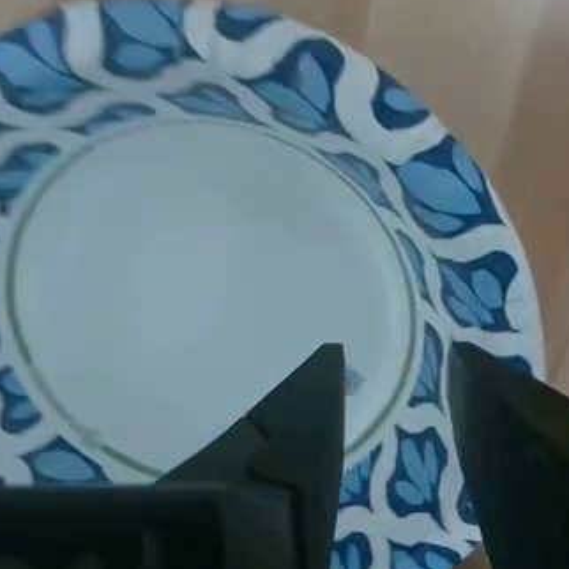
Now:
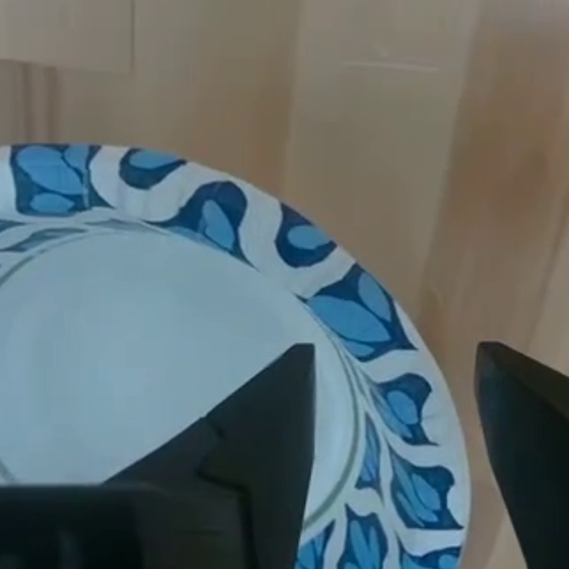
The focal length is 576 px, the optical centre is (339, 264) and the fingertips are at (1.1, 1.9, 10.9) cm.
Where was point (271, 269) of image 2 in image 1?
[364, 134]
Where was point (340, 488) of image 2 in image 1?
[390, 407]
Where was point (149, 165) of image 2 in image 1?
[245, 17]
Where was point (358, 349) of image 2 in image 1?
[447, 223]
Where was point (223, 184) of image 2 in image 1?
[319, 41]
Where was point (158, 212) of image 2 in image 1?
[251, 67]
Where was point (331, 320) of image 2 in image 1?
[422, 190]
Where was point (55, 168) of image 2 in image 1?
[146, 16]
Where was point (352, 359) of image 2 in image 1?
[425, 244]
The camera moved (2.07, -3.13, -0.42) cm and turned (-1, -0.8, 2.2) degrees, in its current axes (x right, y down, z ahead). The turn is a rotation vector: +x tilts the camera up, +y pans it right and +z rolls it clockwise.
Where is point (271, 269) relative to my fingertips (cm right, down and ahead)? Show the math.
Match in image 1: (364, 134)
Lens distortion: small
Without the rotation = (364, 134) rotated by (1, 0.8, -2.2) degrees = (367, 122)
Disparity in y = 122 − 269 = -147 px
Pixels from centre = 122 − 264 = -142 px
Depth = (focal length × move down − pixels from centre × move ahead) ÷ disparity = (576 × (-3.13) − (-142) × (-0.42)) ÷ (-147) = (-1802.88 − 59.64) ÷ (-147) = -1862.52 ÷ (-147) = 12.7 cm
Right of the camera = (x − centre x) × depth ÷ focal length = (271 − 339) × 12.7 ÷ 576 = -1.5 cm
Down from the camera = (y − centre y) × depth ÷ focal length = (269 − 264) × 12.7 ÷ 576 = 0.1 cm
Offset = (right, down, depth) − fingertips = (-1.5, 0.1, 12.7) − (1.1, 1.9, 10.9) = (-2.6, -1.8, 1.8) cm
Between the fingers? no
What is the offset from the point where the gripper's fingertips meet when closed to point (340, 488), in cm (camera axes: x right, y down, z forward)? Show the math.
Match in image 1: (390, 407)
Lens distortion: small
Without the rotation = (390, 407) rotated by (1, 0.8, -2.2) degrees = (403, 394)
Disparity in y = 394 − 488 = -94 px
Pixels from centre = 394 − 264 = 130 px
Depth = (focal length × move down − pixels from centre × move ahead) ÷ disparity = (576 × (-3.13) − 130 × (-0.42)) ÷ (-94) = (-1802.88 − (-54.6)) ÷ (-94) = -1748.28 ÷ (-94) = 18.6 cm
Right of the camera = (x − centre x) × depth ÷ focal length = (340 − 339) × 18.6 ÷ 576 = 0.0 cm
Down from the camera = (y − centre y) × depth ÷ focal length = (488 − 264) × 18.6 ÷ 576 = 7.2 cm
Offset = (right, down, depth) − fingertips = (0.0, 7.2, 18.6) − (1.1, 1.9, 10.9) = (-1.1, 5.3, 7.7) cm
Between the fingers? no
